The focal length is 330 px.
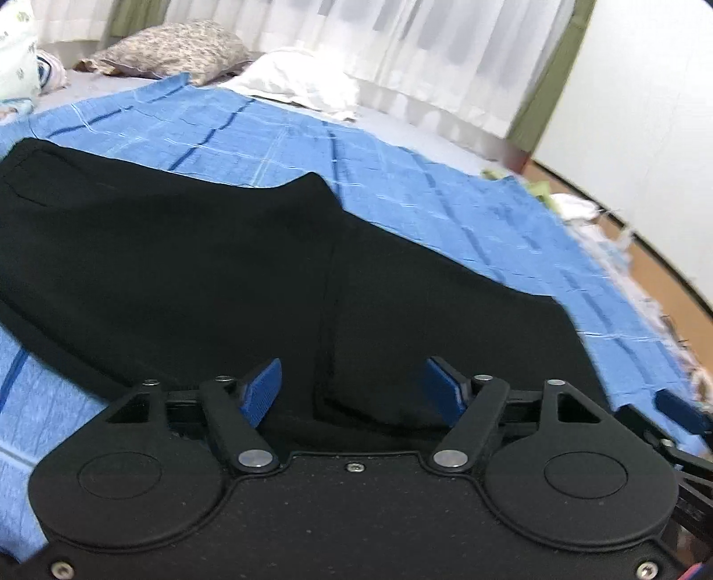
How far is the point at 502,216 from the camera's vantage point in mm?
678

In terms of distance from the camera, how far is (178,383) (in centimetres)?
14.0

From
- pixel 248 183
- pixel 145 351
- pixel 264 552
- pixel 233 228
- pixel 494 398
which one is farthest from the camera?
pixel 248 183

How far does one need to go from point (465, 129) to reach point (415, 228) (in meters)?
1.626

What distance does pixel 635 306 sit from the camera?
58.1 cm

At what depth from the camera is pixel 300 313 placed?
0.209m

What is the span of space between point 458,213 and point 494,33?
1.538 m

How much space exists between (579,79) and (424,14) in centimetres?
87.8

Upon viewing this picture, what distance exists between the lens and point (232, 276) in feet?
0.696

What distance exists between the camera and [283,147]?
0.511 metres

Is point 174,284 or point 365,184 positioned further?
point 365,184

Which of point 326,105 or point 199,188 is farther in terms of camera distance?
point 326,105

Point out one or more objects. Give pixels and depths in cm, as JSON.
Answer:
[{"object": "blue blanket", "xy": [445, 191], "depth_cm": 63.7}, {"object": "pants", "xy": [223, 250], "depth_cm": 23.2}]

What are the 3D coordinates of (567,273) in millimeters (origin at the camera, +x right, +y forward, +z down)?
(397, 538, -13)

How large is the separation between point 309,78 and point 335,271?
99.7 cm

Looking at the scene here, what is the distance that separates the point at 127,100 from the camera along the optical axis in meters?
0.471

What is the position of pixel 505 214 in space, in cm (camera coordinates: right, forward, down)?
(33.4, 68.8, -14.9)

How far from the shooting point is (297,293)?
22.3 cm
